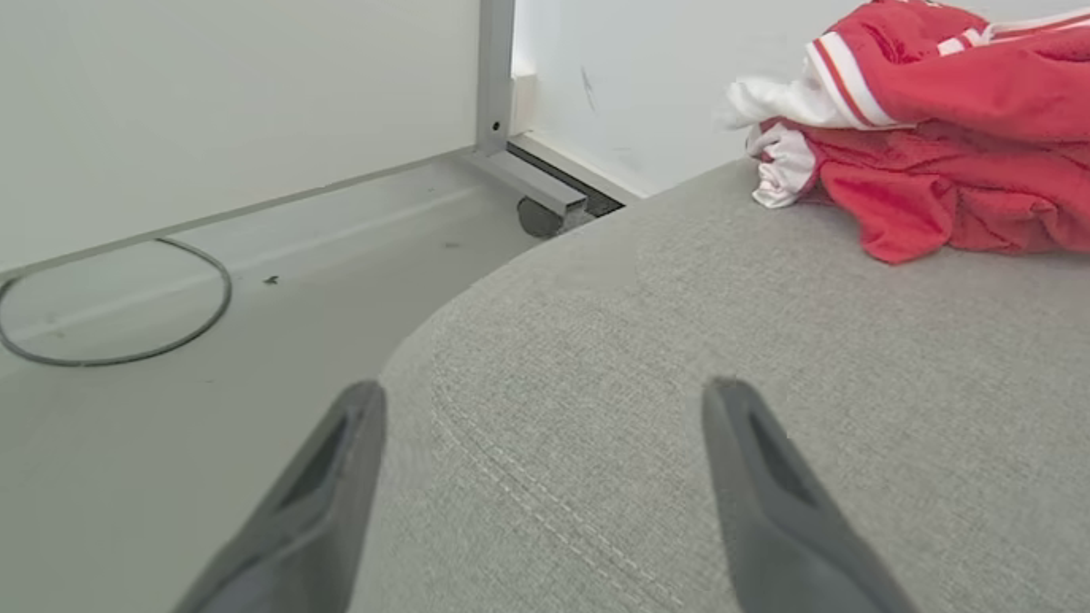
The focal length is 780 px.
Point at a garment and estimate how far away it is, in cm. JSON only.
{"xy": [994, 127], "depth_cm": 33.0}
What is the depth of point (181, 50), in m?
0.755
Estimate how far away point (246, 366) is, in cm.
81.6
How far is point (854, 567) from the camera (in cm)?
7.8
